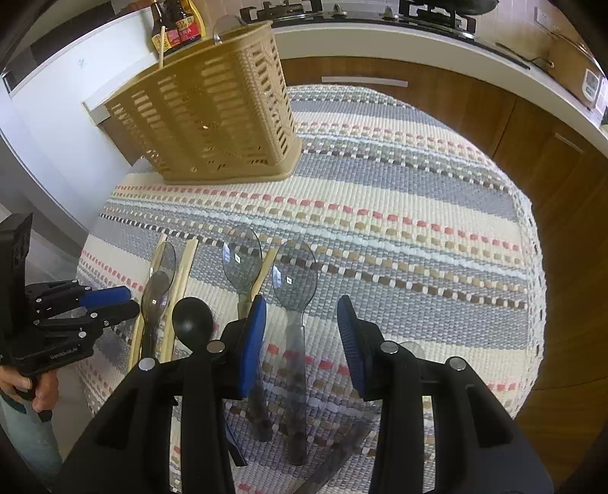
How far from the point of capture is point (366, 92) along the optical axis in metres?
0.285

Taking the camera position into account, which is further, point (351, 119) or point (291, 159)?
point (351, 119)

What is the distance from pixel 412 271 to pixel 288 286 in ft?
0.316

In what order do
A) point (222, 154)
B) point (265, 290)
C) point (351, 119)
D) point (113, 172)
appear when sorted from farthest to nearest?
point (113, 172), point (351, 119), point (222, 154), point (265, 290)

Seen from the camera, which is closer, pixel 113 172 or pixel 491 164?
pixel 491 164

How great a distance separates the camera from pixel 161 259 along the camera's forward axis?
0.696ft

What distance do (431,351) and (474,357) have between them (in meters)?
0.040

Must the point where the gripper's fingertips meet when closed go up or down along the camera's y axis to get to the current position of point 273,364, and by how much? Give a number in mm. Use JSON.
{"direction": "down", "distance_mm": 47}

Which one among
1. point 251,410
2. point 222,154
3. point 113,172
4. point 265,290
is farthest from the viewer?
point 113,172

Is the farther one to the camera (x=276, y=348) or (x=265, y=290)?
(x=265, y=290)

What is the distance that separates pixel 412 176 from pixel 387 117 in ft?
0.361

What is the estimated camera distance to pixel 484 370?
0.384ft

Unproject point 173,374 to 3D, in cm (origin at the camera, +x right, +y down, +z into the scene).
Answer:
(-4.5, 4.4, 6.3)

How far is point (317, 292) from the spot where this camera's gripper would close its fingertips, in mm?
44

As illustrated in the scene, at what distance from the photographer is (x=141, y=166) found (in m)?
0.314

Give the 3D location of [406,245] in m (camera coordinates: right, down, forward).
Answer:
(0.083, -0.002, 0.175)

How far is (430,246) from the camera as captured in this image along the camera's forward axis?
17.1 cm

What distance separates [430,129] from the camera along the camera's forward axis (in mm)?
233

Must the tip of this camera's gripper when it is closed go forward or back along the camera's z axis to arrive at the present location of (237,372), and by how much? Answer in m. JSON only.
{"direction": "back", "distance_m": 0.062}

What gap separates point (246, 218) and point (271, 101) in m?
0.109

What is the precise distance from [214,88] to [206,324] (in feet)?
0.593

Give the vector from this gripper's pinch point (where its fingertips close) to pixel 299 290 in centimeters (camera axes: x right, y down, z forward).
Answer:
(-0.4, -0.4, 4.5)

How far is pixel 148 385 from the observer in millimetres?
53

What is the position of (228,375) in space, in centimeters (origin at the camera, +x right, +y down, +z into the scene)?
(-2.4, 4.2, 6.6)

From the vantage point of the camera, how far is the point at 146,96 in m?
0.137

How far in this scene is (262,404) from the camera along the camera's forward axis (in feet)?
0.455

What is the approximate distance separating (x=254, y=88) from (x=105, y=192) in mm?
663
